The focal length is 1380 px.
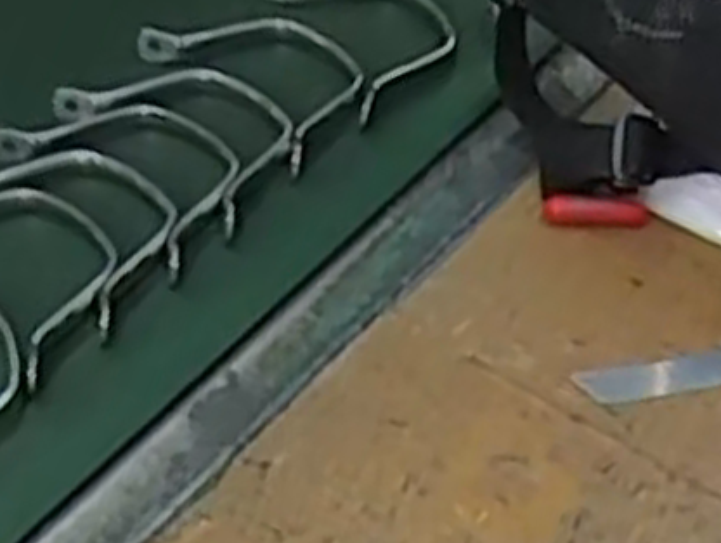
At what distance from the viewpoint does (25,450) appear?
0.555 metres

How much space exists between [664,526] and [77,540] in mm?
221

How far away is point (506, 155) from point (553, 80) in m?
0.069

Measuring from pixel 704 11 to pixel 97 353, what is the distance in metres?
0.293

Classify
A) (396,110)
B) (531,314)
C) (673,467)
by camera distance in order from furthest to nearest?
(396,110) > (531,314) > (673,467)

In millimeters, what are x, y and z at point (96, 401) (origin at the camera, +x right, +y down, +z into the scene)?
(-107, 53, 568)

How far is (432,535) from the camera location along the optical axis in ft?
1.698

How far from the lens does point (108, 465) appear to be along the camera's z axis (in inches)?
21.62

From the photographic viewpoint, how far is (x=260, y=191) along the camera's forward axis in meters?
0.643

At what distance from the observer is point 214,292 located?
23.88 inches

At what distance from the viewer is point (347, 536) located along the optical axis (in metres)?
0.519

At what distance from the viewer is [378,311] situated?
591 millimetres

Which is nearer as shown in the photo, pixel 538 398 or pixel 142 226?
pixel 538 398

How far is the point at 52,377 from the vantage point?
571 millimetres

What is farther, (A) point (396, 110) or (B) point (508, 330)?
(A) point (396, 110)

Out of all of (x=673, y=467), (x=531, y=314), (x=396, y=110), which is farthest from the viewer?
(x=396, y=110)

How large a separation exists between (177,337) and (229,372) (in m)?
0.029

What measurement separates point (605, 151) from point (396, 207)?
9.9 centimetres

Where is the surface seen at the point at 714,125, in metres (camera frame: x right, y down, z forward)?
(0.152, -0.063, 0.587)

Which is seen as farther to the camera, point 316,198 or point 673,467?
point 316,198

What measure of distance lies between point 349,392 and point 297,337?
0.125 ft

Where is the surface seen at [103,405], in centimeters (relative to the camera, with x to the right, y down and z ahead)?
(-10.4, 5.4, 56.8)

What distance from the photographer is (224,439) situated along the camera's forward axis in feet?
1.807
